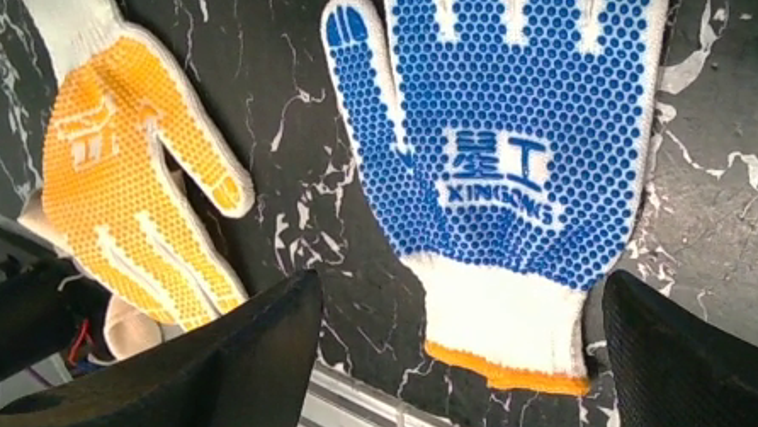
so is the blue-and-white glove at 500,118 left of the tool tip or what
no

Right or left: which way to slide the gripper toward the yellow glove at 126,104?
left

